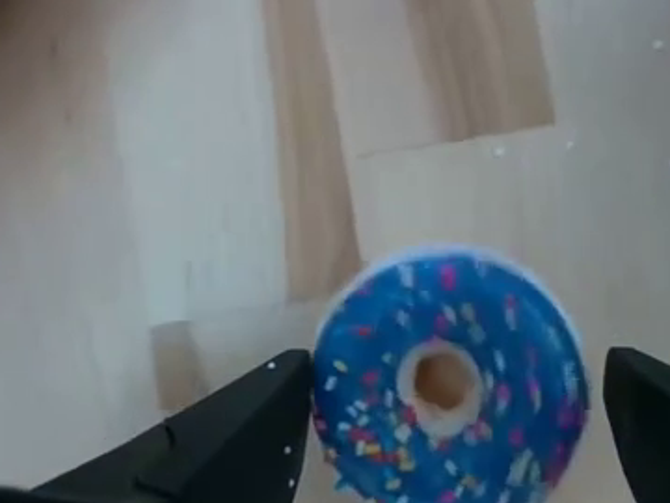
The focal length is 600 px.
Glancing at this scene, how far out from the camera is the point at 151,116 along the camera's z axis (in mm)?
117

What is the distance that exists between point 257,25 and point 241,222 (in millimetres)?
37

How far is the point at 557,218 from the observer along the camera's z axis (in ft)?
0.353

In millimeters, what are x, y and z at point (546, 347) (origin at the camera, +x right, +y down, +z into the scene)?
(34, 15, 94)

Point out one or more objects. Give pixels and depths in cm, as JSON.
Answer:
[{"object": "blue sprinkled donut", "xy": [447, 386], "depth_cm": 9.9}]

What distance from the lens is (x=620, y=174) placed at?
106mm

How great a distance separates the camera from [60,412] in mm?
117

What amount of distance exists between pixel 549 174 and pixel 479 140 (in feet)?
0.047

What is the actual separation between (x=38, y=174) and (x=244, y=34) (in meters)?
0.046

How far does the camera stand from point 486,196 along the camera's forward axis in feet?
0.359

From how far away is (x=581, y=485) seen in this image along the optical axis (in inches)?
4.13

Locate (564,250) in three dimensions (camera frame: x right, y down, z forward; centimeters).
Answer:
(4.2, 0.0, 10.7)

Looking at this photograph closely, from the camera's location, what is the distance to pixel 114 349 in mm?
116

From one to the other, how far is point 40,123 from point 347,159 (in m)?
0.057

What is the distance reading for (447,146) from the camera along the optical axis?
11.0 centimetres
